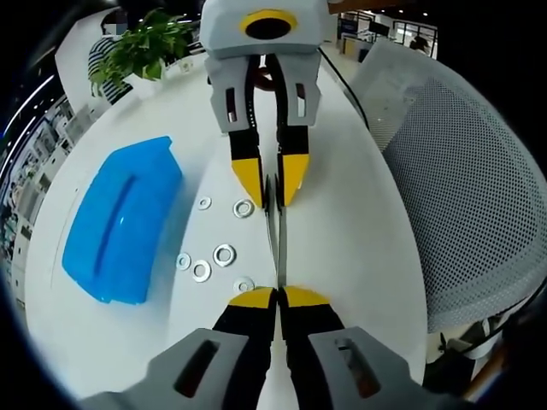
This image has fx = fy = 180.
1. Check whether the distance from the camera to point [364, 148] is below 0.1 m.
no
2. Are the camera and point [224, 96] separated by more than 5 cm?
yes
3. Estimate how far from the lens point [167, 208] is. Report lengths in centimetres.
That's 16.0 cm.
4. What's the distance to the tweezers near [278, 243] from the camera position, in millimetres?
I'd say 142 mm.
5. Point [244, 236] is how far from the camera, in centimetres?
The depth is 14.7 cm.
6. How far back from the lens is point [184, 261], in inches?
It's about 5.3 in away.
